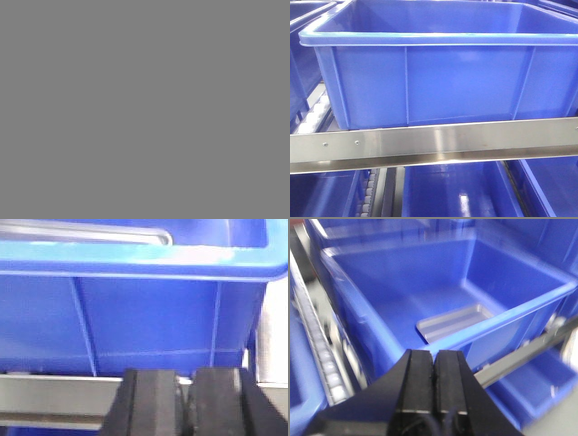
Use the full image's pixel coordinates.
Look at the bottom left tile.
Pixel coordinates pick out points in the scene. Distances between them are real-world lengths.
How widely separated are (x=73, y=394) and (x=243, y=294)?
19.7 centimetres

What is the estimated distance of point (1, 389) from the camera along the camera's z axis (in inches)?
18.36

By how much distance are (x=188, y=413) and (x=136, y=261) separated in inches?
8.56

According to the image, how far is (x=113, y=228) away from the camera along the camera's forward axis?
542mm

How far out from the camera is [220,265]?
0.306 meters

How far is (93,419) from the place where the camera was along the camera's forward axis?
47.6 centimetres

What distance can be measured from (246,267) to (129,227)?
25.8 centimetres

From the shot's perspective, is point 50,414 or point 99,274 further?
point 50,414

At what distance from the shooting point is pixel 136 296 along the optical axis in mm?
351

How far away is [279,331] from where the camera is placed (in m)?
0.443

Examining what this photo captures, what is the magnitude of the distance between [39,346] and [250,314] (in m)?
0.175

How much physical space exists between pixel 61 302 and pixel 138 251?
0.077 metres

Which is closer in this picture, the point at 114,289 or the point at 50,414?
the point at 114,289

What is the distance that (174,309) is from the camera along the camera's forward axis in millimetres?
364

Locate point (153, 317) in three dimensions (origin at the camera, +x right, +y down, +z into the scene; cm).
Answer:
(0.7, -0.8, 37.5)

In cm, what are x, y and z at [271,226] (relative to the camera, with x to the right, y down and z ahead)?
(8.6, -6.7, 32.1)

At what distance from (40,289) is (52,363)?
10.9 cm

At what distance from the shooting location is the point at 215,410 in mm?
102

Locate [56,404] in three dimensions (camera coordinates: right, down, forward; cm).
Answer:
(-7.9, 6.9, 47.0)

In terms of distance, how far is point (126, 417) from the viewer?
10.0 centimetres
